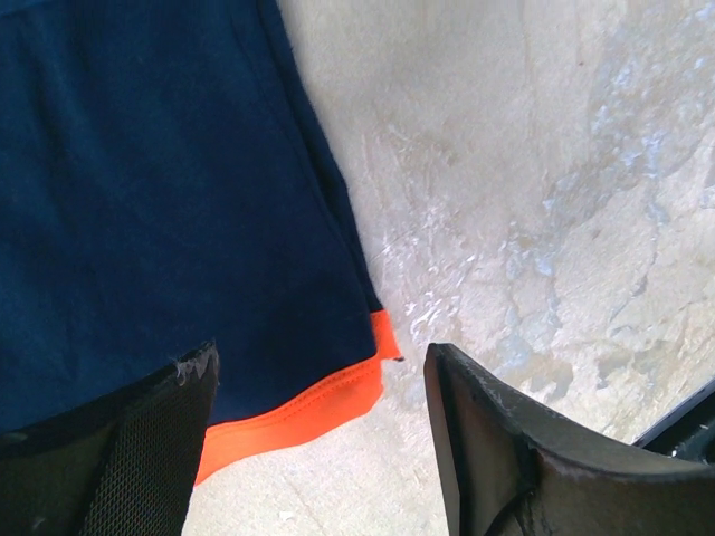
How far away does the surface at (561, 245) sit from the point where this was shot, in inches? 8.0
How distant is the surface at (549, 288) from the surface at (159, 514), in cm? 17.2
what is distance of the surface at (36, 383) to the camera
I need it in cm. 17.3
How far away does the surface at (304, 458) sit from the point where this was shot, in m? 0.210
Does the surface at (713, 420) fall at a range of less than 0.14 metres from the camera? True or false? False.
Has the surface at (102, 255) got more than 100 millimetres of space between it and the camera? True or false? True.
